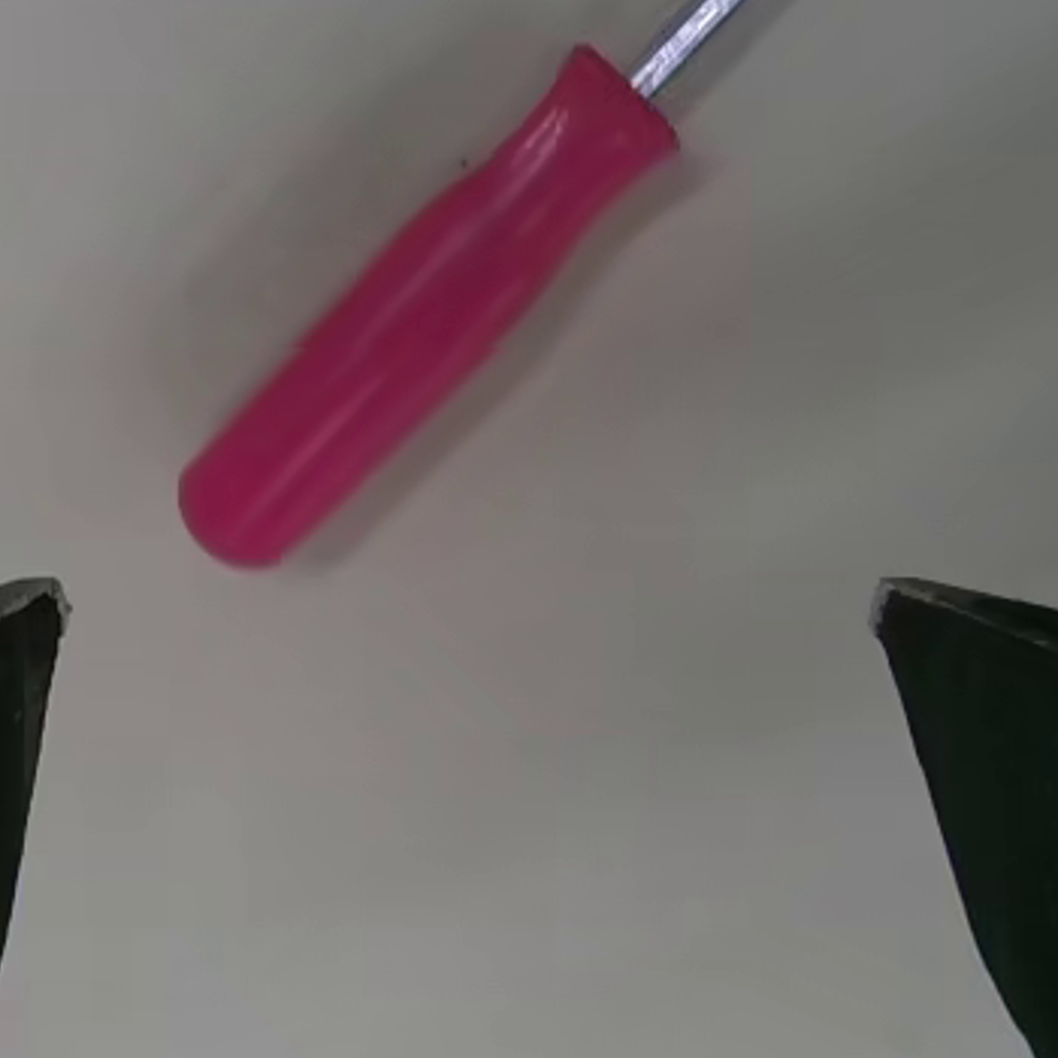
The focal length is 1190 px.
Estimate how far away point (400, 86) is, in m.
0.162
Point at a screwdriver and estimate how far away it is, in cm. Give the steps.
Location: (439, 297)
Edge pixels: (529, 112), (618, 193)
Apparent span = √((618 − 529)² + (193 − 112)²) = 120 px
Actual span ≈ 1.6 cm
Depth = focal length × actual span ÷ apparent span = 1190 × 1.6 ÷ 120 = 15.9 cm
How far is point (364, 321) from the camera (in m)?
0.163
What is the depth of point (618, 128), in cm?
14.8
